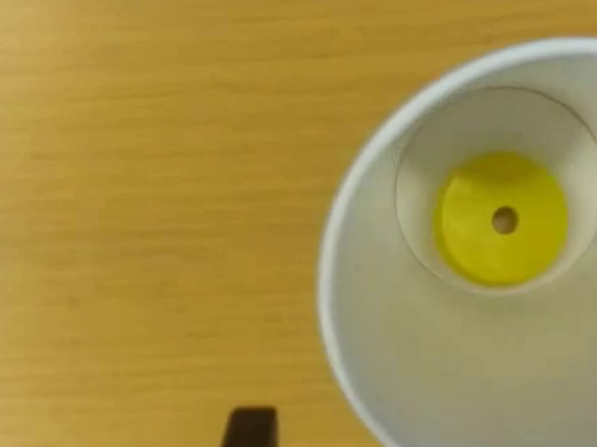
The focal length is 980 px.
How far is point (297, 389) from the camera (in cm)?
30.5
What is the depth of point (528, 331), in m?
0.259
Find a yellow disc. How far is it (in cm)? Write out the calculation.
Location: (505, 257)
Endpoints: (500, 150), (500, 288)
Apparent size = 288 − 150 = 138 px
Physical size ≈ 3.9 cm
Depth = focal length × physical size / apparent size = 980 × 3.9 / 138 = 27.7 cm
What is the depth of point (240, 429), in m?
0.146
